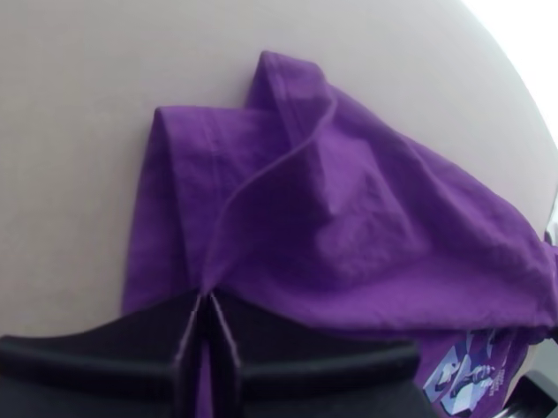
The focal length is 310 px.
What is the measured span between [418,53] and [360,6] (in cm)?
6.0

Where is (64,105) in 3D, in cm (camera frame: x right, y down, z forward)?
(-8.9, -4.6, 10.1)

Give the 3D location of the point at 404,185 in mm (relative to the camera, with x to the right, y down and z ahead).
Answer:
(71, -13, 160)

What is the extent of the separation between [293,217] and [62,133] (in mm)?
104

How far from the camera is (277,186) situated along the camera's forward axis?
0.119m

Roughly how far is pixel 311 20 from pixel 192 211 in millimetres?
130

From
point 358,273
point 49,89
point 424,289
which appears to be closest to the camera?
point 49,89

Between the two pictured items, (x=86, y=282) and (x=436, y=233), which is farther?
(x=436, y=233)

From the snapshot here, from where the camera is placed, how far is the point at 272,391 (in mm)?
39

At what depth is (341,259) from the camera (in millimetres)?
135

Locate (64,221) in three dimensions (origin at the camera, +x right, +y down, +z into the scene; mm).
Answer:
(-87, 5, 103)

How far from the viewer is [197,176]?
0.114 metres

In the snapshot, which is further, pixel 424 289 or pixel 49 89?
pixel 424 289

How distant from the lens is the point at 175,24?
121mm

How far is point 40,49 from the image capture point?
0.305 ft

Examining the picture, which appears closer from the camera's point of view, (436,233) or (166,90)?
(166,90)

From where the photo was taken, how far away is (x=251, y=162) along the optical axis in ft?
0.398

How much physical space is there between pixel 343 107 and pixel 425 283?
11.4 centimetres

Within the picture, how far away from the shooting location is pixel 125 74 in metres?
0.112

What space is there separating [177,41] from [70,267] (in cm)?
11.5

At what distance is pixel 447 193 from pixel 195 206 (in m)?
0.148

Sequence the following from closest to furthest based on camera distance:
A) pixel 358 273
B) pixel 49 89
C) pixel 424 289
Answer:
pixel 49 89 < pixel 358 273 < pixel 424 289

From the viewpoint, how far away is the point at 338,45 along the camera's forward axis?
0.530 ft
